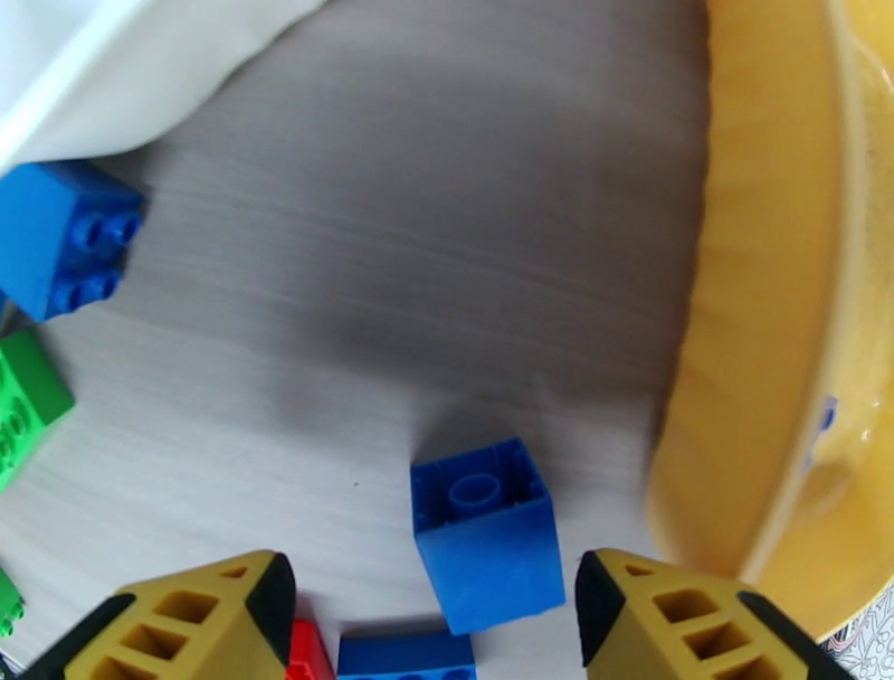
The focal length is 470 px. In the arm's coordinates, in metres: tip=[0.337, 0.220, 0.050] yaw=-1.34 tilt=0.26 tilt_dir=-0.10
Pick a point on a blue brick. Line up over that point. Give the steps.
Blue brick: at (429, 654)
Spot straight below the gripper: (453, 567)
Error right in the image ~ -0.006 m
Error up in the image ~ -0.063 m
Image right, in the arm's axes = (cos(yaw), sin(yaw)) = (cos(-1.34), sin(-1.34)) = (0.229, -0.973)
Image up, in the arm's axes = (-sin(yaw), cos(yaw)) = (0.973, 0.229)
Move = error right * image right + error up * image up = -0.006 * (0.229, -0.973) + (-0.063) * (0.973, 0.229) = (-0.063, -0.009) m
New position = tip + move = (0.337, 0.220) + (-0.063, -0.009) = (0.274, 0.211) m
Distance to move = sqrt((-0.063)**2 + (-0.009)**2) = 0.064 m
Lined up to begin with (within 0.02 m)? 0.064 >= 0.02, so no
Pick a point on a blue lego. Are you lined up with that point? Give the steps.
Blue lego: at (482, 503)
Spot straight below the gripper: (453, 567)
Error right in the image ~ 0.006 m
Error up in the image ~ 0.014 m
Image right, in the arm's axes = (cos(yaw), sin(yaw)) = (cos(-1.34), sin(-1.34)) = (0.229, -0.973)
Image up, in the arm's axes = (-sin(yaw), cos(yaw)) = (0.973, 0.229)
Move = error right * image right + error up * image up = 0.006 * (0.229, -0.973) + 0.014 * (0.973, 0.229) = (0.015, -0.003) m
New position = tip + move = (0.337, 0.220) + (0.015, -0.003) = (0.352, 0.217) m
Distance to move = sqrt(0.015**2 + (-0.003)**2) = 0.015 m
Lined up (within 0.02 m)? 0.015 < 0.02, so yes
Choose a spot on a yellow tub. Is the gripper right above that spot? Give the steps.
Yellow tub: at (771, 501)
Spot straight below the gripper: (453, 567)
Error right in the image ~ 0.054 m
Error up in the image ~ 0.025 m
Image right, in the arm's axes = (cos(yaw), sin(yaw)) = (cos(-1.34), sin(-1.34)) = (0.229, -0.973)
Image up, in the arm's axes = (-sin(yaw), cos(yaw)) = (0.973, 0.229)
Move = error right * image right + error up * image up = 0.054 * (0.229, -0.973) + 0.025 * (0.973, 0.229) = (0.037, -0.047) m
New position = tip + move = (0.337, 0.220) + (0.037, -0.047) = (0.374, 0.173) m
Distance to move = sqrt(0.037**2 + (-0.047)**2) = 0.060 m
Lined up (within 0.02 m)? 0.060 >= 0.02, so no
